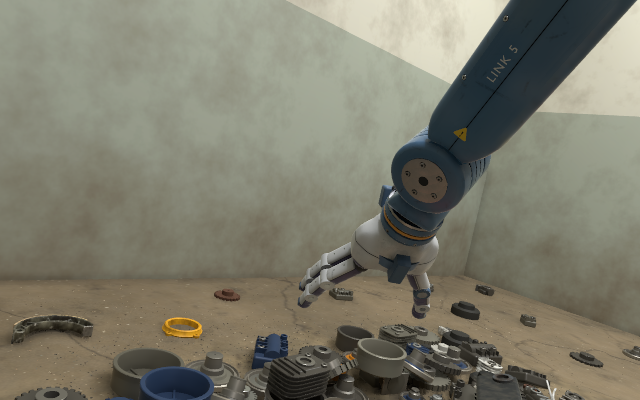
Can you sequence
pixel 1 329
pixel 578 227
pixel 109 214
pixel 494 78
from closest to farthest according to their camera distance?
pixel 494 78
pixel 1 329
pixel 109 214
pixel 578 227

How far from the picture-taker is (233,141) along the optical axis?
1584 millimetres

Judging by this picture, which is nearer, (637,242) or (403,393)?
(403,393)

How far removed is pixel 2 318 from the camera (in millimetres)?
999

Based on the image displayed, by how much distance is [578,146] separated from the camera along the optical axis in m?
2.388

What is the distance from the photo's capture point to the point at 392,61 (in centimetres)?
202.8

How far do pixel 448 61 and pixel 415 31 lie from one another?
0.297 metres

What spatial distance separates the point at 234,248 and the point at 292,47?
75.2cm

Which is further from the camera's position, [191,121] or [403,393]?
[191,121]

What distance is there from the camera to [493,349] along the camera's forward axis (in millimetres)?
1323

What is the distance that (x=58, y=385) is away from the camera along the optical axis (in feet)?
2.610

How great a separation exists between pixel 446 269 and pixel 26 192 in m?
2.104

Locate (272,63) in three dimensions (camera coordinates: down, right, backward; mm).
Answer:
(-478, -166, -1628)

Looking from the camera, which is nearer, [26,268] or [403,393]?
[403,393]

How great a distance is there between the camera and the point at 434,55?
221.1 centimetres

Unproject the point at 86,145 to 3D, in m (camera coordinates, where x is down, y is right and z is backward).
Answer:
(-0.151, -0.645, -1.284)

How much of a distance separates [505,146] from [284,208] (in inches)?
60.39

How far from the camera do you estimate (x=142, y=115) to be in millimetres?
1368

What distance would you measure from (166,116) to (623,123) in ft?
6.932

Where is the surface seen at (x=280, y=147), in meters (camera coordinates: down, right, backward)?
(-0.194, -0.146, -1.719)

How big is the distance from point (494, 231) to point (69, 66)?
2266 millimetres

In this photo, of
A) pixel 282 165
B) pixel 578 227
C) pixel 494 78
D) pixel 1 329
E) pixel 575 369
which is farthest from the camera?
pixel 578 227

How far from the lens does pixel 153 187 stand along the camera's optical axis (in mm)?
1431
